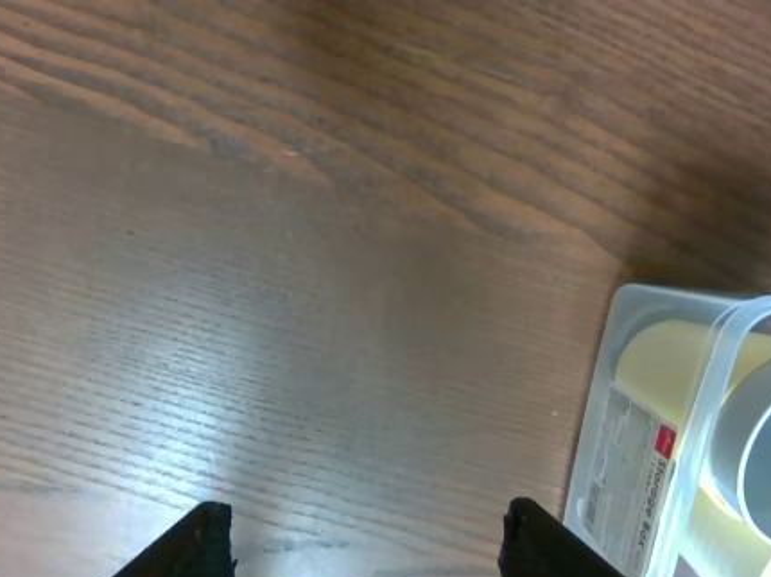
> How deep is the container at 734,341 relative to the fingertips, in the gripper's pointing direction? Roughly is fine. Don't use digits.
eleven centimetres
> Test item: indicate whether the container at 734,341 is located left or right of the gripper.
right
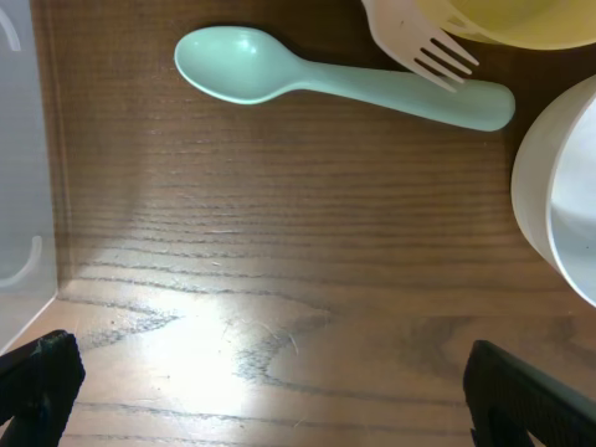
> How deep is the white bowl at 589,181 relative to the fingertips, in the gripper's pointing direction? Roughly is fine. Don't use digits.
twelve centimetres
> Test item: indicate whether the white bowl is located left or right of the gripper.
right
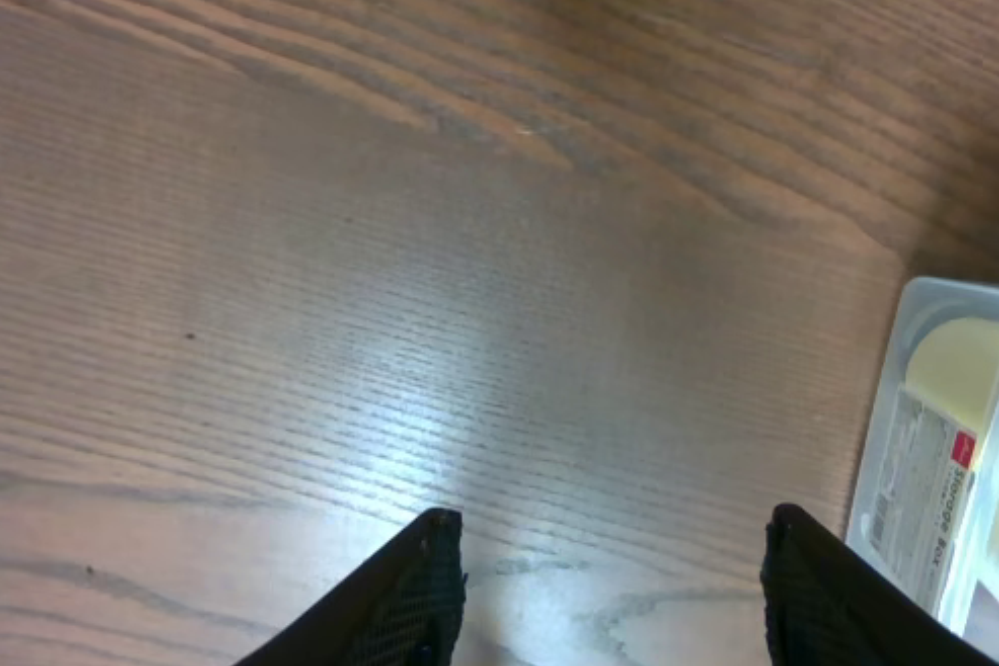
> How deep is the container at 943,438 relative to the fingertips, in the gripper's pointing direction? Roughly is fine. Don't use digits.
fourteen centimetres
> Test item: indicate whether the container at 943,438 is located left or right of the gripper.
right
